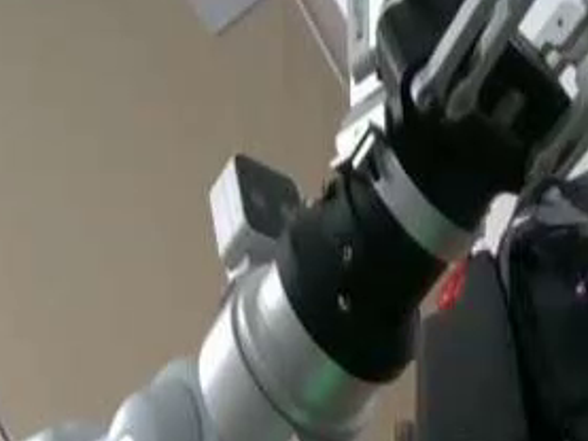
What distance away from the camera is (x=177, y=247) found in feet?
7.687

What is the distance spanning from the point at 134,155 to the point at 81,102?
0.201 meters

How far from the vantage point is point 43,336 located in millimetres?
2283

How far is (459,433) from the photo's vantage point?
0.100 metres

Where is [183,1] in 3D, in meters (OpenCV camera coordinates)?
(-0.351, -0.545, 2.444)

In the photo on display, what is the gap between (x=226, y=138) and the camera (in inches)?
93.86

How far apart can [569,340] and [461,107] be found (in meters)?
0.129

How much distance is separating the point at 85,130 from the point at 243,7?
591mm

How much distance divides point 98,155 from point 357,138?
218.8cm

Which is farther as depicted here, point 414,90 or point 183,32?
point 183,32

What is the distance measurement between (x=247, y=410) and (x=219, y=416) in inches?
0.58

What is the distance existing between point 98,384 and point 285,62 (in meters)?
0.993

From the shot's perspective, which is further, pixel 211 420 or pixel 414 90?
pixel 211 420

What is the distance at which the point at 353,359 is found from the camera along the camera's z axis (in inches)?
10.88

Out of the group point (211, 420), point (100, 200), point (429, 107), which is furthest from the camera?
point (100, 200)

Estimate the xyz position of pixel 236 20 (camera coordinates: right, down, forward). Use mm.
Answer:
(-180, -507, 2450)

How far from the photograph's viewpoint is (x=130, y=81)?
2395 millimetres

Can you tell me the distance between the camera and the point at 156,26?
2.424 meters

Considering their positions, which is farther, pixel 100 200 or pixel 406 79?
pixel 100 200

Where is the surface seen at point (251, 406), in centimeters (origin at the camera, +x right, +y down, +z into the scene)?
(-1.7, 5.8, 29.3)

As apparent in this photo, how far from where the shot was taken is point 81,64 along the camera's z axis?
2390mm

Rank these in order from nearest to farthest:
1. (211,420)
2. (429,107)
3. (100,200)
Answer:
1. (429,107)
2. (211,420)
3. (100,200)

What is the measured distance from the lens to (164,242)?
2.342m
